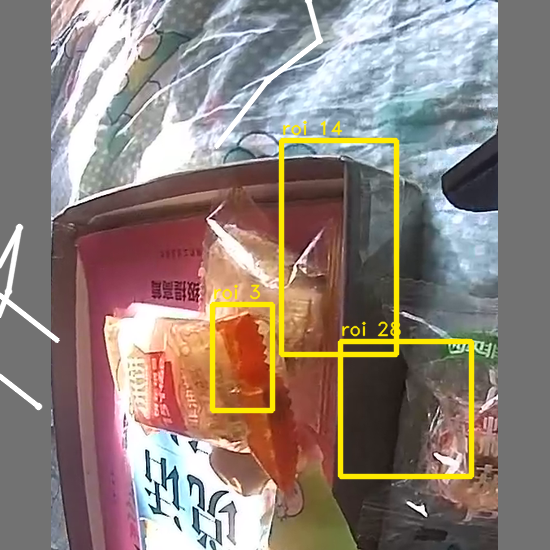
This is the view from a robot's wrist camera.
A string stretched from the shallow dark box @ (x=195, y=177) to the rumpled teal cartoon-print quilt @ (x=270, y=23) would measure 8.4 centimetres.
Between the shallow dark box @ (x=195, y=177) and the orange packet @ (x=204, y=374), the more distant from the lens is the shallow dark box.
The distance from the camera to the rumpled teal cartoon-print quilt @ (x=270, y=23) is 20.6 centimetres.
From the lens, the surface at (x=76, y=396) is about 29.8 centimetres away.
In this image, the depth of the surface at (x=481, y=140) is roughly 14.0 centimetres.
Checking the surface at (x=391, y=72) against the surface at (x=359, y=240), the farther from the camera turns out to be the surface at (x=391, y=72).
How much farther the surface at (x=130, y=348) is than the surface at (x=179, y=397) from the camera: 2.8 centimetres.
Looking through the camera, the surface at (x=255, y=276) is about 14.8 centimetres away.
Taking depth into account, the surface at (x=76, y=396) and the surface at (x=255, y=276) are 20.8 centimetres apart.
